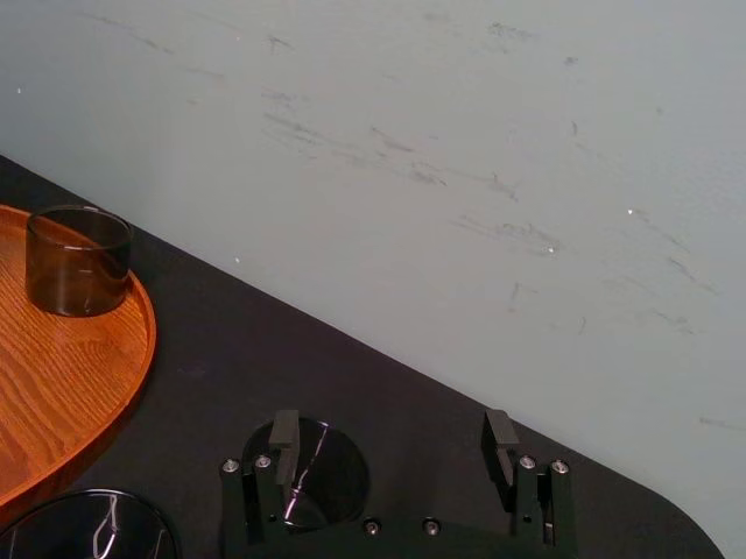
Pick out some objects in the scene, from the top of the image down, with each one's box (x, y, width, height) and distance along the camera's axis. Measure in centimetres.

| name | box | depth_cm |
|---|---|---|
| round wooden tray | [0, 206, 156, 318] | 27.9 |
| brown transparent glass | [26, 206, 107, 111] | 31.1 |
| black glossy cup | [242, 417, 128, 115] | 25.7 |

